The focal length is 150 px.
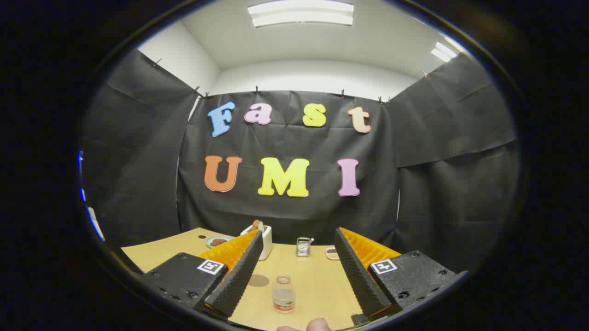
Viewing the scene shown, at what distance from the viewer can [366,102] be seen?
1.18 metres

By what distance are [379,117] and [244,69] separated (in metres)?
2.20

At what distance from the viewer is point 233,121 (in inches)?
45.80

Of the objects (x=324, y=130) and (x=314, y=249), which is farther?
(x=324, y=130)

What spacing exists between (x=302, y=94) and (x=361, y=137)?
685 mm

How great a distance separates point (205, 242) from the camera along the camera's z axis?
0.69m

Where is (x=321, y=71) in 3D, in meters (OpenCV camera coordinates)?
(0.308, -1.549, 1.606)

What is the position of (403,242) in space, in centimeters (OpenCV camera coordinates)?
(75.7, 58.7, 76.8)

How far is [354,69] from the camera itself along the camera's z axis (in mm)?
1598

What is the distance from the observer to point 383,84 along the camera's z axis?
4.918ft

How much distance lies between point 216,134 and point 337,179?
3.580ft

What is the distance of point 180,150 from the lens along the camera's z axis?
1.06m

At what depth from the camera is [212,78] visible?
1.76 metres

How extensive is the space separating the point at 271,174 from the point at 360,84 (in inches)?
66.64

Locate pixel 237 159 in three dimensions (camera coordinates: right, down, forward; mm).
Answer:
(-458, -98, 1065)

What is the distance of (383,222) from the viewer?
0.92m

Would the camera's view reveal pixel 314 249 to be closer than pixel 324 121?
Yes

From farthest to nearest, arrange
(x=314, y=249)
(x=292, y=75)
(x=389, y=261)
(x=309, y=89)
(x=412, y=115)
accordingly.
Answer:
(x=292, y=75)
(x=309, y=89)
(x=412, y=115)
(x=314, y=249)
(x=389, y=261)

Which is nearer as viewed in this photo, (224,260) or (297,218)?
(224,260)

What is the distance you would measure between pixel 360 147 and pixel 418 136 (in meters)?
0.47

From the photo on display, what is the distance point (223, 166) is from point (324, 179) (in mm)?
758

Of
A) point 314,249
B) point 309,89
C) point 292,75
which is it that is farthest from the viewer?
point 292,75

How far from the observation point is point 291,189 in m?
1.00
